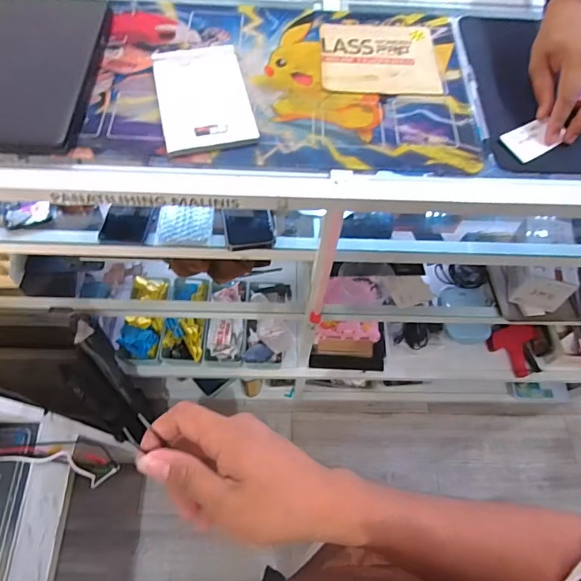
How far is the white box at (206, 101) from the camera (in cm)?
52.1
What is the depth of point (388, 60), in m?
0.56
